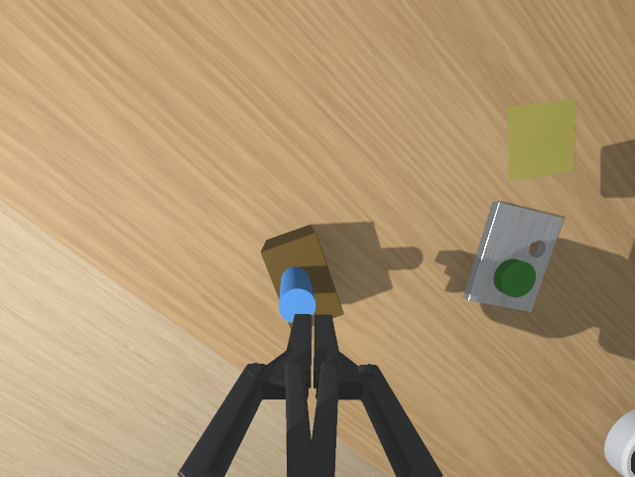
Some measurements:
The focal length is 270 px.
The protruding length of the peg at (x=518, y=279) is 1.0 cm.
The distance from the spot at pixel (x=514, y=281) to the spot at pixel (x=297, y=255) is 21.0 cm.
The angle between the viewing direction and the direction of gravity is 11 degrees.
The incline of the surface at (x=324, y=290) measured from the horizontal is 0 degrees.
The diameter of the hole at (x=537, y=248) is 1.8 cm.
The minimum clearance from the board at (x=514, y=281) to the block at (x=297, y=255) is 13.2 cm.
